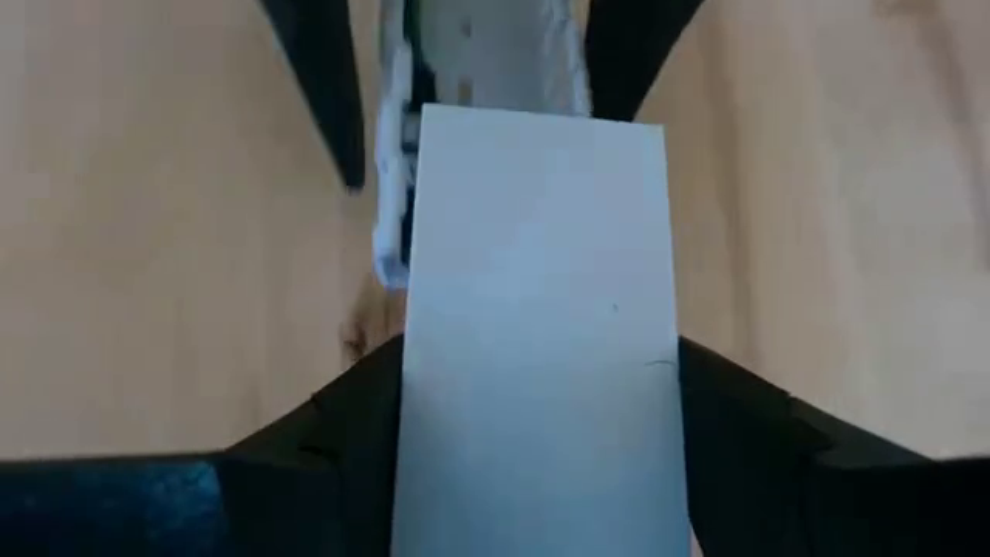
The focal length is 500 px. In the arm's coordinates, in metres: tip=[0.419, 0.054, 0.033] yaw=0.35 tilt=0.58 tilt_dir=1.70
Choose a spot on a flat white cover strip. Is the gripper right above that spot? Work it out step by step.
Flat white cover strip: pixel (532, 324)
Going straight down, the gripper lands at: (540, 366)
Offset right in the picture ~ -0.007 m
Offset up in the picture ~ 0.006 m
Picture right, in the arm's axes = (cos(yaw), sin(yaw)) = (cos(0.35), sin(0.35)) = (0.939, 0.343)
Picture up, in the arm's axes = (-sin(yaw), cos(yaw)) = (-0.343, 0.939)
Move = offset right * picture right + offset up * picture up = -0.007 * (0.939, 0.343) + 0.006 * (-0.343, 0.939) = (-0.009, 0.003) m
Goal = tip + move = (0.419, 0.054) + (-0.009, 0.003) = (0.410, 0.057) m
Distance to move = sqrt((-0.009)**2 + 0.003**2) = 0.009 m
Lined up (within 0.02 m)? 0.009 < 0.02, so yes
